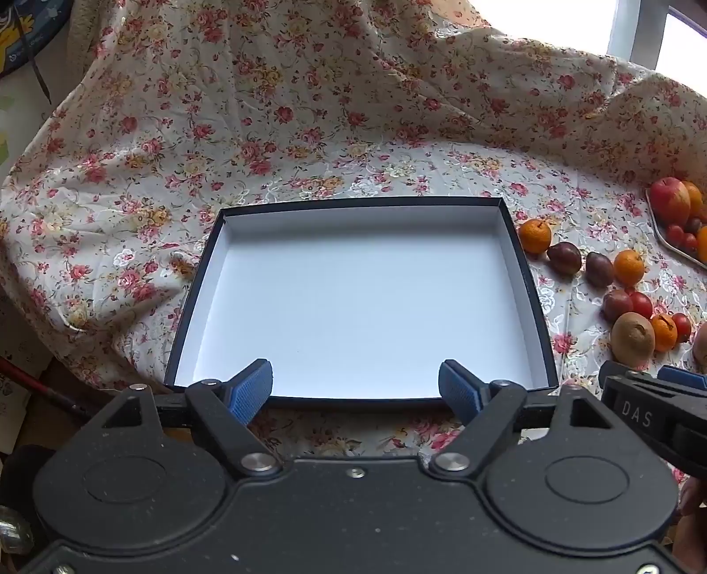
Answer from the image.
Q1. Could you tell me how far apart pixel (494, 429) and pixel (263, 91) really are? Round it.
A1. The distance from pixel (494, 429) to pixel (263, 91) is 0.50m.

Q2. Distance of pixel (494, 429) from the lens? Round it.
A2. Pixel (494, 429) appears at a camera distance of 0.07m.

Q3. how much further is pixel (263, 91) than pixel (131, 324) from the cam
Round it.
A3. The depth offset of pixel (263, 91) relative to pixel (131, 324) is 0.07m.

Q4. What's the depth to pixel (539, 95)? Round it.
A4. Measured from the camera, pixel (539, 95) is 0.39m away.

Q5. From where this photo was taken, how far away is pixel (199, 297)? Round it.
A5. Relative to the camera, pixel (199, 297) sits at a depth of 0.31m.

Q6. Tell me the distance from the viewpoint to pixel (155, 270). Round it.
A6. Pixel (155, 270) appears at a camera distance of 0.34m.

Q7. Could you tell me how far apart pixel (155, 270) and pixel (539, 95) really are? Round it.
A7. Measured point to point, pixel (155, 270) and pixel (539, 95) are 0.59m apart.

